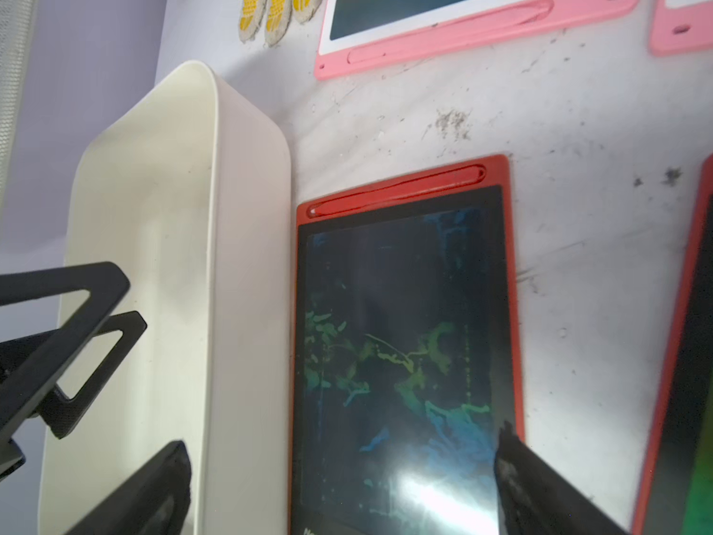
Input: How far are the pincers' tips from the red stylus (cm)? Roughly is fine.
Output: From the fingertips, the distance to the red stylus comes to 15 cm.
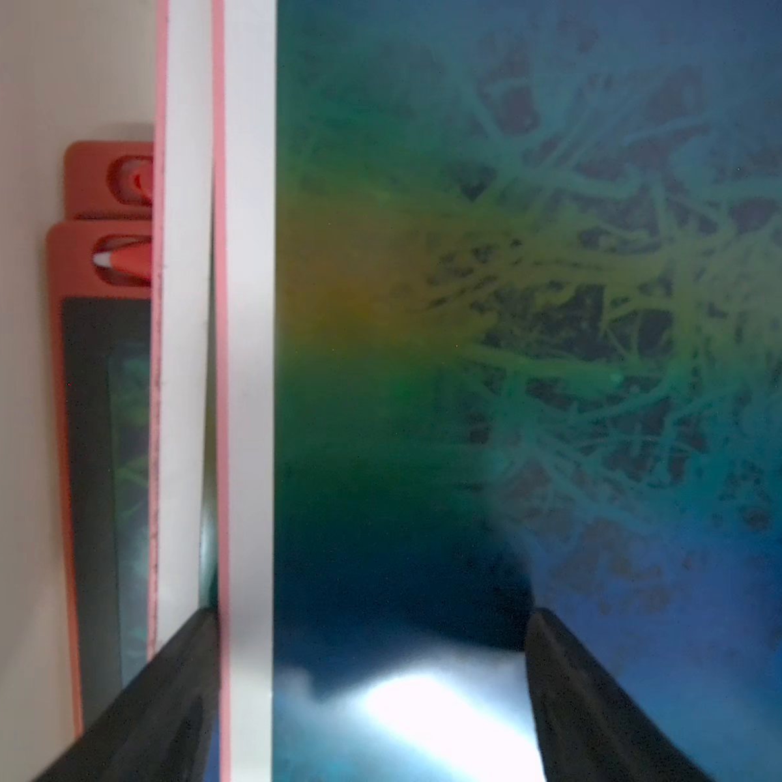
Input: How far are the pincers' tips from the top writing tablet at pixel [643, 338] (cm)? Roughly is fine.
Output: From the fingertips, the distance to the top writing tablet at pixel [643, 338] comes to 8 cm.
